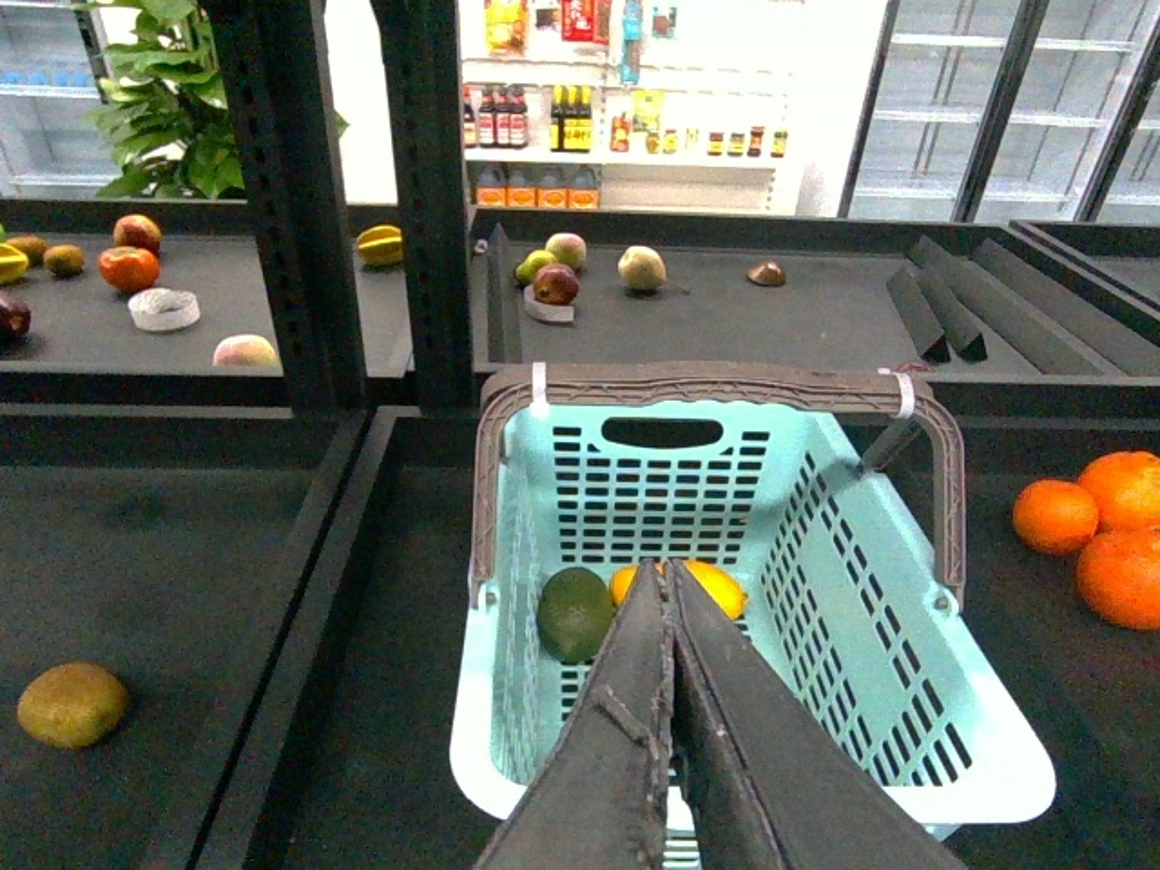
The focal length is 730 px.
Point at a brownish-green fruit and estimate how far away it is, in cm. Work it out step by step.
Position in the image: (73, 704)
Edge pixels: (42, 674), (105, 736)
Span in the image = sqrt((105 - 42)^2 + (736 - 674)^2) = 88 px
True span ≈ 6.9 cm
Distance from the camera = focal length * true span / span in the image = 730 * 6.9 / 88 = 57.2 cm
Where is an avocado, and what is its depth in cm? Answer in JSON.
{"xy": [577, 615], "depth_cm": 57.5}
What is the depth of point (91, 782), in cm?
50.9
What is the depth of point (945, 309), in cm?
121.5
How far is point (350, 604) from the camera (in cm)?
63.1
